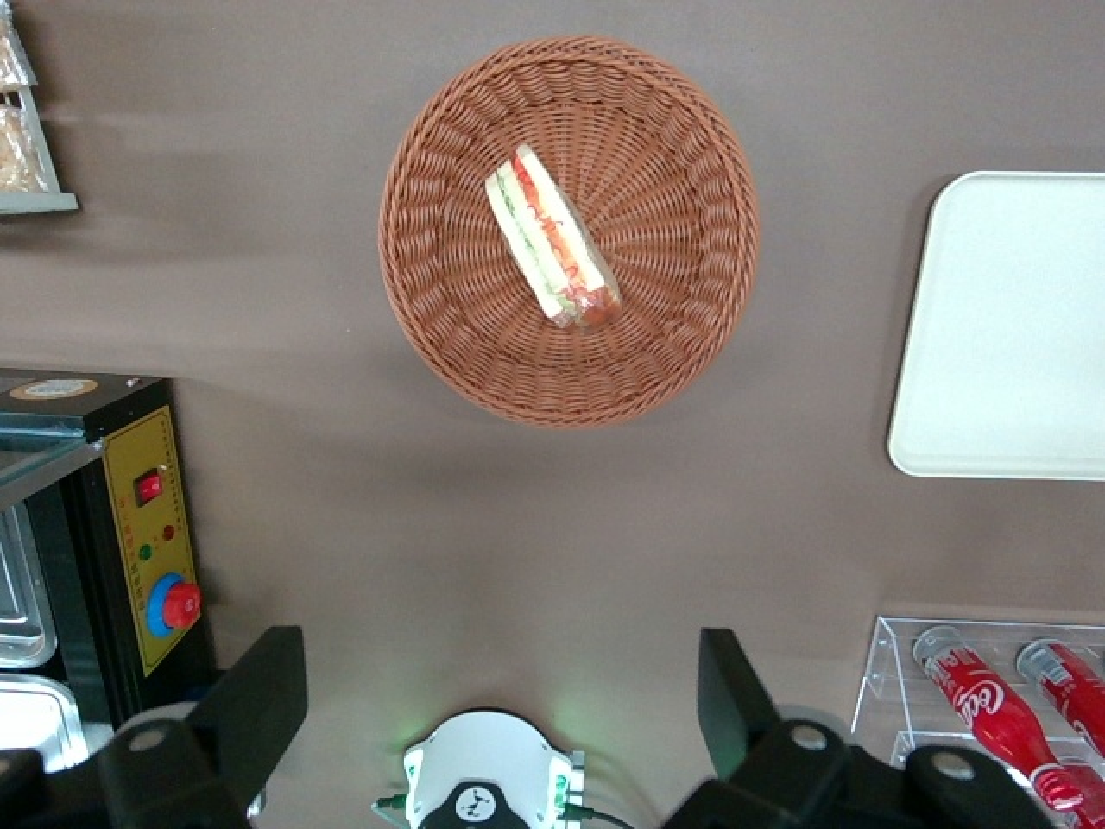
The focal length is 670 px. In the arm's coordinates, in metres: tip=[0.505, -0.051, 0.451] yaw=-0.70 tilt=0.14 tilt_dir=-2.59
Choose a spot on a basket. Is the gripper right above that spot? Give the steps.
Basket: at (693, 292)
Spot straight below the gripper: (562, 333)
Offset right in the picture: about 0.108 m
Offset up in the picture: about 0.035 m
Picture right, in the arm's axes = (cos(yaw), sin(yaw)) = (cos(-0.70), sin(-0.70)) = (0.765, -0.644)
Picture up, in the arm's axes = (-sin(yaw), cos(yaw)) = (0.644, 0.765)
Move = offset right * picture right + offset up * picture up = 0.108 * (0.765, -0.644) + 0.035 * (0.644, 0.765) = (0.105, -0.043) m
New position = tip + move = (0.505, -0.051) + (0.105, -0.043) = (0.610, -0.094) m
Length of the move = sqrt(0.105^2 + (-0.043)^2) = 0.113 m
Lined up (within 0.02 m)? 0.113 >= 0.02, so no
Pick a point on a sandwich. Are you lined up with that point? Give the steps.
Sandwich: at (549, 237)
Spot straight below the gripper: (562, 333)
Offset right in the picture: about -0.006 m
Offset up in the picture: about 0.082 m
Picture right, in the arm's axes = (cos(yaw), sin(yaw)) = (cos(-0.70), sin(-0.70)) = (0.765, -0.644)
Picture up, in the arm's axes = (-sin(yaw), cos(yaw)) = (0.644, 0.765)
Move = offset right * picture right + offset up * picture up = -0.006 * (0.765, -0.644) + 0.082 * (0.644, 0.765) = (0.048, 0.067) m
New position = tip + move = (0.505, -0.051) + (0.048, 0.067) = (0.553, 0.016) m
Length of the move = sqrt(0.048^2 + 0.067^2) = 0.082 m
Lined up (within 0.02 m)? 0.082 >= 0.02, so no
